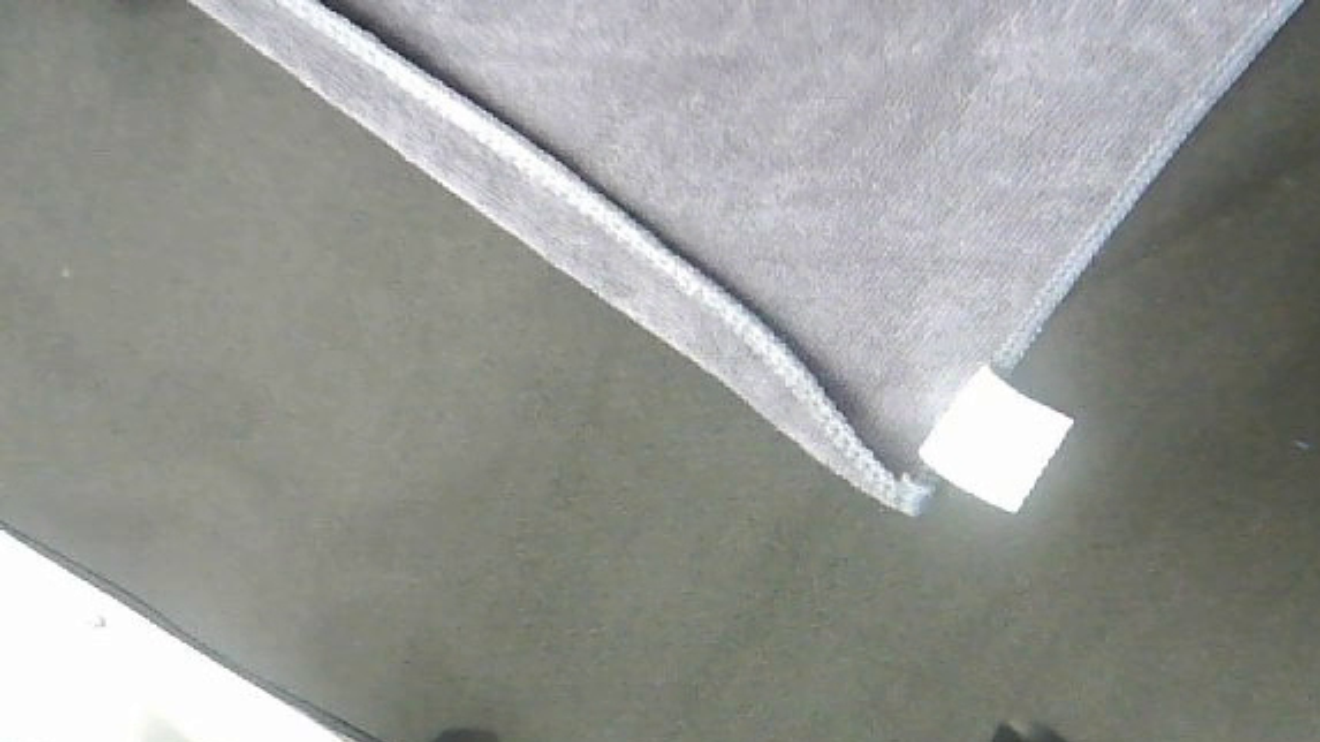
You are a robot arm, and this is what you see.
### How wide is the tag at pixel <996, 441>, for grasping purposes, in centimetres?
2.6 centimetres

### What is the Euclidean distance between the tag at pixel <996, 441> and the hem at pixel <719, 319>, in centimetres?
7.1 centimetres

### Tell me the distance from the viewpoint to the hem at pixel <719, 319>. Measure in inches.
10.8 inches

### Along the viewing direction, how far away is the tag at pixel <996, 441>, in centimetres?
26.7 centimetres

